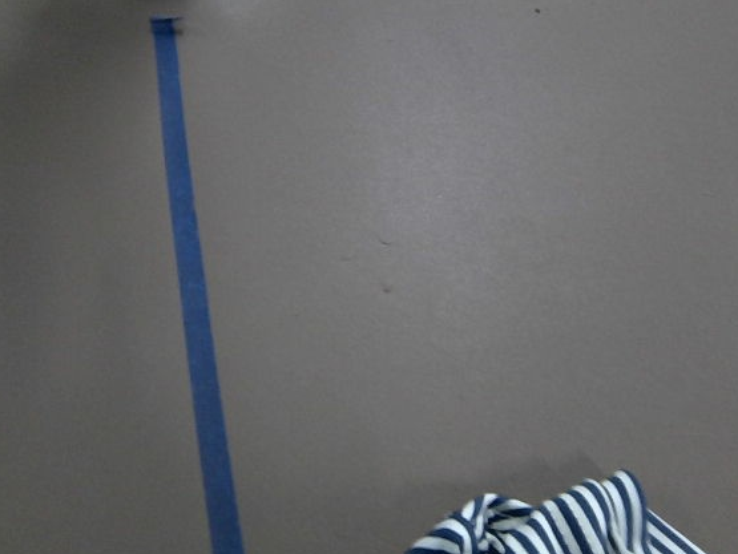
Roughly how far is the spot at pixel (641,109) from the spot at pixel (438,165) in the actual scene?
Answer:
106 millimeters
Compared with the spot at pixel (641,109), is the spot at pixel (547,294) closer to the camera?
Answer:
yes
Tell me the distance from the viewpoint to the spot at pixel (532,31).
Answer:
310 millimeters
